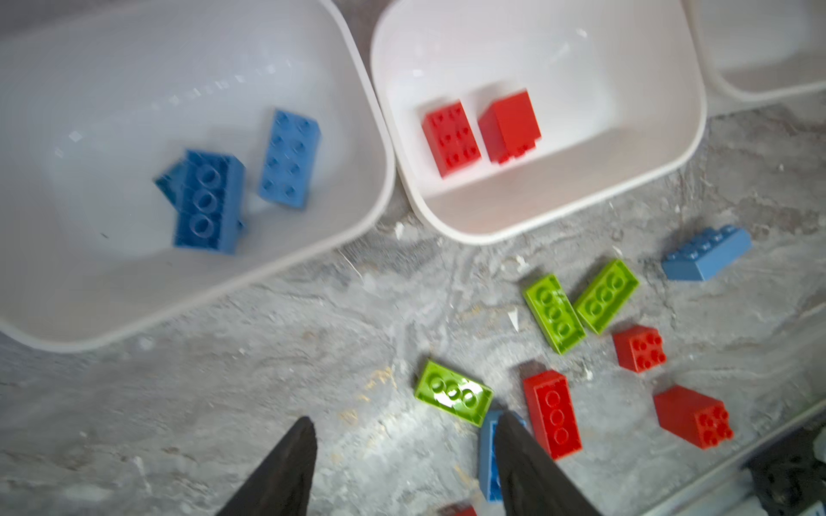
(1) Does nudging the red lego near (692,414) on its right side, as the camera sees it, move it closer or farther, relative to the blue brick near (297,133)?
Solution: Closer.
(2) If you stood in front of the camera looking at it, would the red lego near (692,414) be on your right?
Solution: No.
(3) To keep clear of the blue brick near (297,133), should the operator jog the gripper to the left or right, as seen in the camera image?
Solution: Right.
